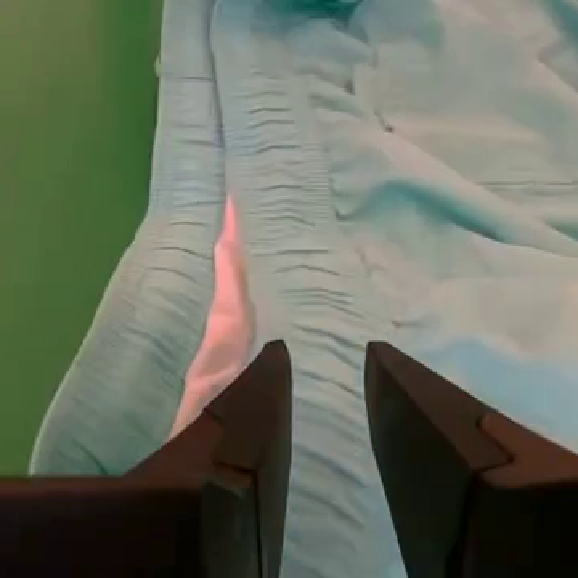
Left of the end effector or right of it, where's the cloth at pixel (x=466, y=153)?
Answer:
Right
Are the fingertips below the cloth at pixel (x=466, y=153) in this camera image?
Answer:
Yes
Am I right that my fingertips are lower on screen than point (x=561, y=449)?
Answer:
No
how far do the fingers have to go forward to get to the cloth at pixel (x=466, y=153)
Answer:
Roughly 189 millimeters
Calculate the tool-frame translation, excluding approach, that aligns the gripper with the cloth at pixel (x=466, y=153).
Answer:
91 millimeters right and 26 millimeters up
